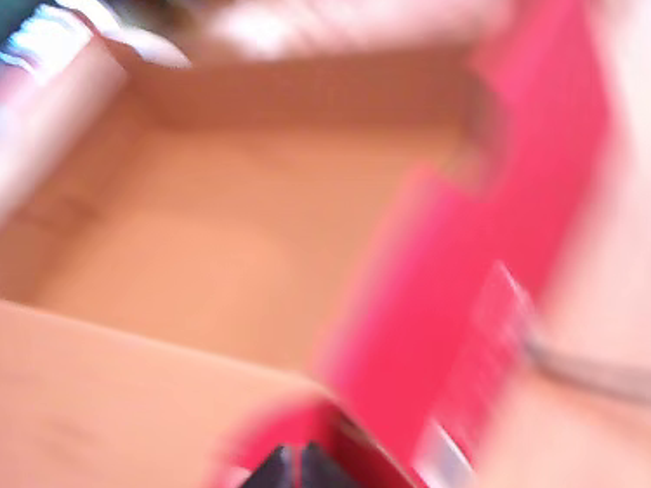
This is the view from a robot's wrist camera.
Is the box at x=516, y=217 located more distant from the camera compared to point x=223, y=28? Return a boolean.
False
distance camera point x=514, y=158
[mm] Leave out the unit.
296
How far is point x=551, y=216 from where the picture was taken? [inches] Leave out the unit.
13
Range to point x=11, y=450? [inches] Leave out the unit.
12
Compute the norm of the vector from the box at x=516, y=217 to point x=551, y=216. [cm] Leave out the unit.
3
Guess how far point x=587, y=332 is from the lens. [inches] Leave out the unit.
13
